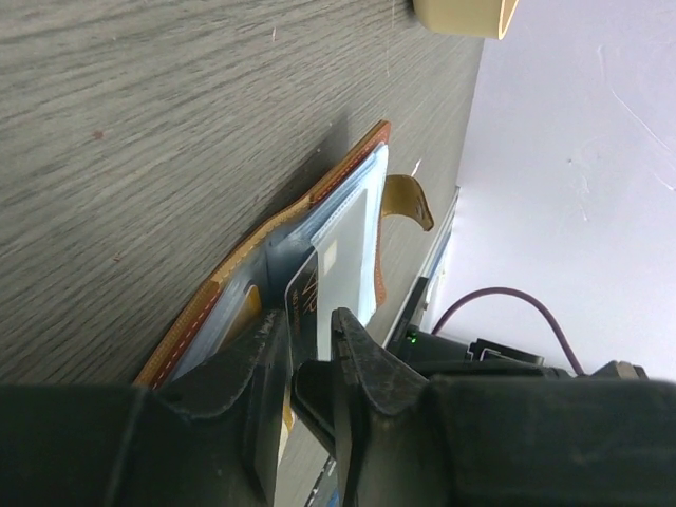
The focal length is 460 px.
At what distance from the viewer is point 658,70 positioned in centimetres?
51.4

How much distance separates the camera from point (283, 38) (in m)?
0.122

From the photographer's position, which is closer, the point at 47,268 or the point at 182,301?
the point at 47,268

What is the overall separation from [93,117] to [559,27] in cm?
57.9

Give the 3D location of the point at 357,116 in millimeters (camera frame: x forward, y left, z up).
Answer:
(193, -8, 57)

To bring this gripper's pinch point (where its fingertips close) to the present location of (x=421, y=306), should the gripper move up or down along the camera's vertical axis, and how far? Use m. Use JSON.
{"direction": "down", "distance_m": 0.042}

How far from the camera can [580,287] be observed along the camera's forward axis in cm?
68.9

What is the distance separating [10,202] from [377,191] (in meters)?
0.146

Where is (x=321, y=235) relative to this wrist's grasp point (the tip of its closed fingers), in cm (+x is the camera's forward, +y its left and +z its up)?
(0.1, -0.5, 2.5)

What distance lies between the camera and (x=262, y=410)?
0.088m

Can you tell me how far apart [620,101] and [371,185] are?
49.8 cm

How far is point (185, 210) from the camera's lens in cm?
10.1

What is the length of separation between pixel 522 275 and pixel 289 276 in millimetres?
647

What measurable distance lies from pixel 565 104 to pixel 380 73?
0.447 m

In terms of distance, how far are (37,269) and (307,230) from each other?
0.274 ft

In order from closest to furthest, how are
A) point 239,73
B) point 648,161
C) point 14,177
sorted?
point 14,177 → point 239,73 → point 648,161

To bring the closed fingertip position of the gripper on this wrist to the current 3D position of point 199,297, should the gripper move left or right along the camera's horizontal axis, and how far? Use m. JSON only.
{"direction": "left", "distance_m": 0.024}

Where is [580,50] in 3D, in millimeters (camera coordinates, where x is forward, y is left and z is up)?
(526, -272, 229)

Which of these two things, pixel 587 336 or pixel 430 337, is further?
pixel 587 336

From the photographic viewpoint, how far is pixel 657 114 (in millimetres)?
537

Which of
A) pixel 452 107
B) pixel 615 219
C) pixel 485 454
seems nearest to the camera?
pixel 485 454

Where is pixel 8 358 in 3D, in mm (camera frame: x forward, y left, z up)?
(69, 52, -17)

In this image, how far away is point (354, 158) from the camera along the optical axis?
6.65 inches

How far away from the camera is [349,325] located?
11.6 cm

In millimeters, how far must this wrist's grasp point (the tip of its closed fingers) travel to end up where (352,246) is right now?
41

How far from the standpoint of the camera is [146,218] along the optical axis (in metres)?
0.090

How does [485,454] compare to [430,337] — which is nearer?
[485,454]
